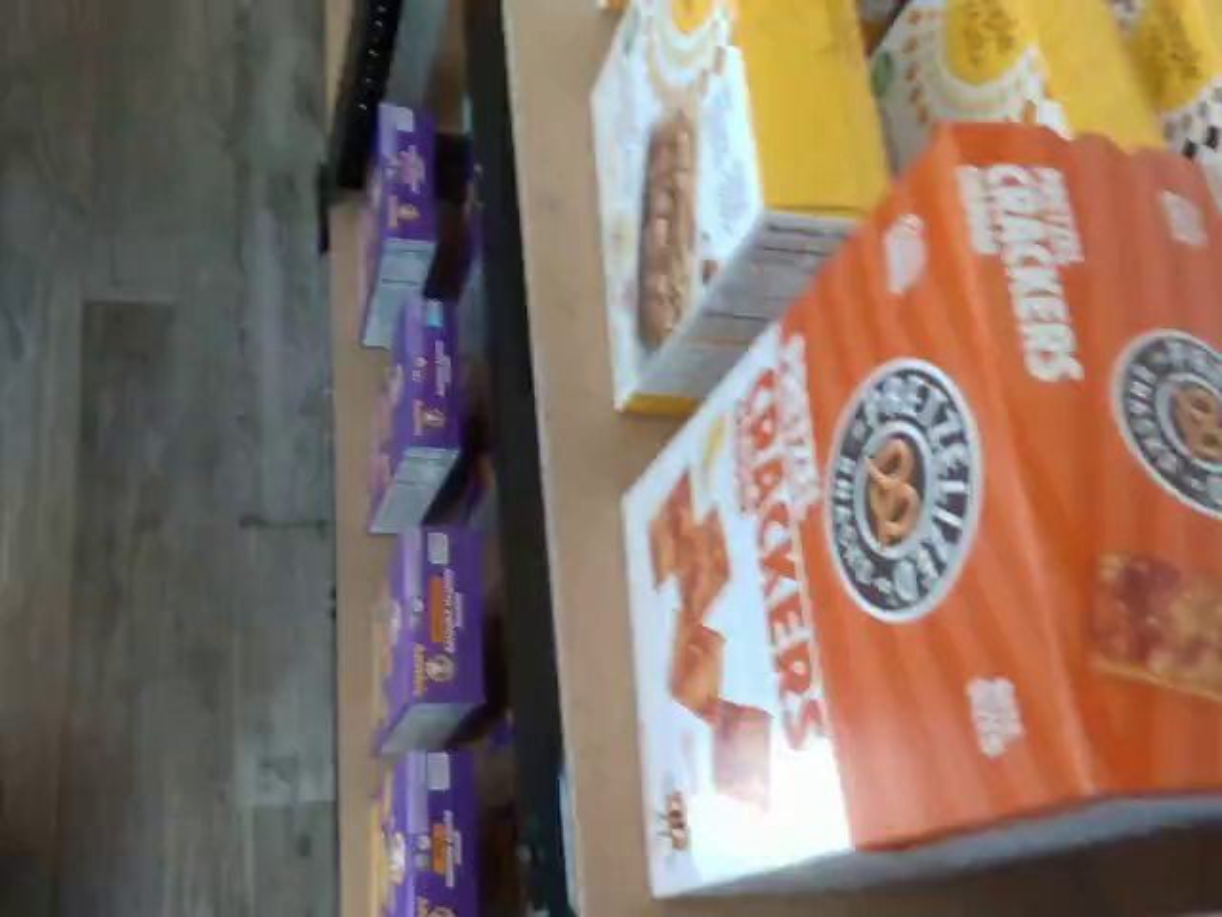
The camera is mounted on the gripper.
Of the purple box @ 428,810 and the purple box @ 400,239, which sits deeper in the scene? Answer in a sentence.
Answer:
The purple box @ 400,239 is deeper.
